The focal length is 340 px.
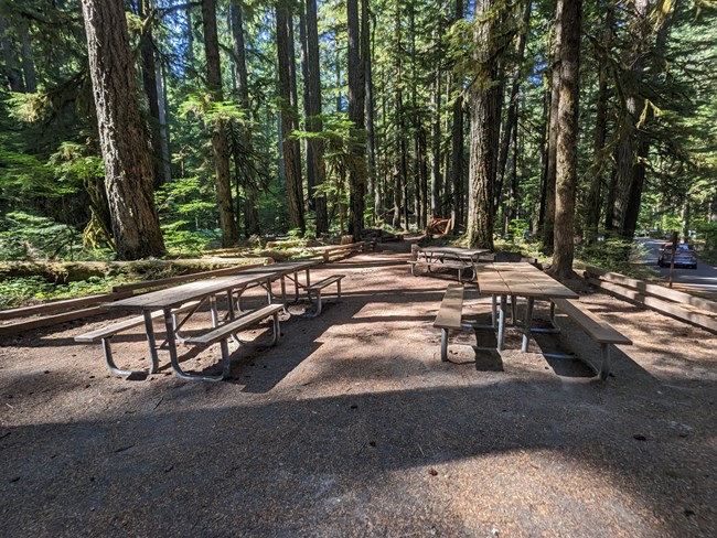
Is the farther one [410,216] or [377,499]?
[410,216]

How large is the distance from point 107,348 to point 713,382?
633 cm

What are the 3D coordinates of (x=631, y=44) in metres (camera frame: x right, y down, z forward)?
(6.62, -5.45, 8.31)

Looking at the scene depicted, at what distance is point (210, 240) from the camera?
15.0 metres

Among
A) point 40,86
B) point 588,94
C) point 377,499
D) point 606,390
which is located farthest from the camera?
point 588,94

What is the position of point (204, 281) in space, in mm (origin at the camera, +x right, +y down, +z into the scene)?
(-2230, 184, 4965)

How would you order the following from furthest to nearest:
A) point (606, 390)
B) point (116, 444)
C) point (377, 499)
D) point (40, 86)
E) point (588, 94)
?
point (588, 94) → point (40, 86) → point (606, 390) → point (116, 444) → point (377, 499)

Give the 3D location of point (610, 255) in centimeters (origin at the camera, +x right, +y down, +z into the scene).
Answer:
(708, -39, 962)

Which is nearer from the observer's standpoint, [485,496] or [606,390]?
[485,496]

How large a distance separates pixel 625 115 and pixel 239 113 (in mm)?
9883

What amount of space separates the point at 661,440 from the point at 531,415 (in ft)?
2.81

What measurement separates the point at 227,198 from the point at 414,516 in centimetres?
1207

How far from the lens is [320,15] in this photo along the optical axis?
75.9ft

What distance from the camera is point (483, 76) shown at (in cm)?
834

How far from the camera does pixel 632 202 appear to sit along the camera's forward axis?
1359 centimetres

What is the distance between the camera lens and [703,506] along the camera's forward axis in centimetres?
191

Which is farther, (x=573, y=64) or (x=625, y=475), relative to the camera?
(x=573, y=64)

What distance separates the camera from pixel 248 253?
34.2 ft

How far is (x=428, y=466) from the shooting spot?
88.6 inches

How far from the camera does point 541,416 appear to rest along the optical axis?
2.82 metres

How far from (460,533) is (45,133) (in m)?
14.9

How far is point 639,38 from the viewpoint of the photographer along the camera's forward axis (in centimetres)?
947

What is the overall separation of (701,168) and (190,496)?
14721 millimetres
